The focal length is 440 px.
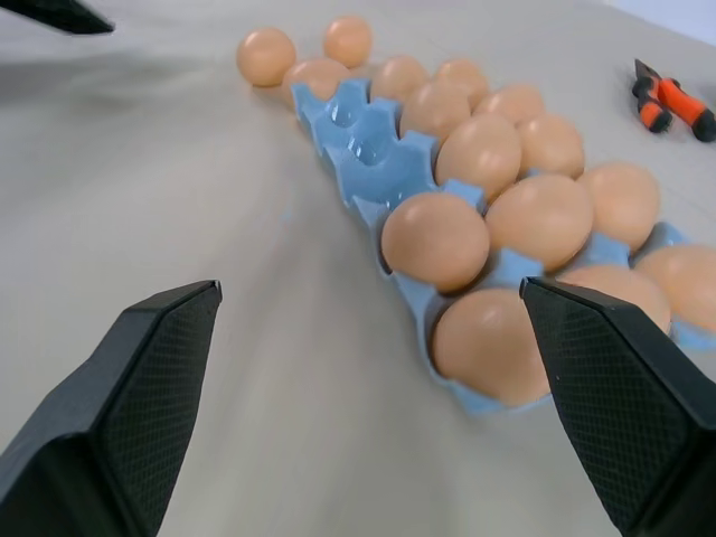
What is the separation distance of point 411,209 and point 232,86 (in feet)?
0.769

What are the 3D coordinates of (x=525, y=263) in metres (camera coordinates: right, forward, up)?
(0.070, 0.180, 0.001)

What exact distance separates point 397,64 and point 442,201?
0.151 meters

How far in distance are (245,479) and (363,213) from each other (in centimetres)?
11.3

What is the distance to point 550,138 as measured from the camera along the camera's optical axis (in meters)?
0.233

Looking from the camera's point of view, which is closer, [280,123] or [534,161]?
[534,161]

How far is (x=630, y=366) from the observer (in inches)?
2.59

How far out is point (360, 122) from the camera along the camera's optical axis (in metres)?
0.269

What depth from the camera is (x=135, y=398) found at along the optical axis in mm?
61

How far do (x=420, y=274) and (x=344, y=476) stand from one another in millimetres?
77

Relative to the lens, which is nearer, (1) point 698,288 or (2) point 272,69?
(1) point 698,288

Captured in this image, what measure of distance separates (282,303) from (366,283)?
1.60 inches

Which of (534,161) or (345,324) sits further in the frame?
(534,161)

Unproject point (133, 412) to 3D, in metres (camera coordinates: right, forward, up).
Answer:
(-0.030, 0.061, -0.020)

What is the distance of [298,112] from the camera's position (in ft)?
0.917

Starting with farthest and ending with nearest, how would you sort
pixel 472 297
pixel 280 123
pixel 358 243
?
1. pixel 280 123
2. pixel 358 243
3. pixel 472 297

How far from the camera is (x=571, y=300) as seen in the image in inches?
3.27

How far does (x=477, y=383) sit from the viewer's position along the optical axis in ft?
0.476

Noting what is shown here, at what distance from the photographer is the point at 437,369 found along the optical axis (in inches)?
6.28

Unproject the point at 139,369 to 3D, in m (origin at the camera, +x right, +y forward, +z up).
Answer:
(-0.030, 0.063, -0.015)

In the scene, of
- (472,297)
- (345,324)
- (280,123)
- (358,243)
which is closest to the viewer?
(472,297)

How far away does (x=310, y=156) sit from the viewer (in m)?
0.285

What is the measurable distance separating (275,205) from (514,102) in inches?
6.16
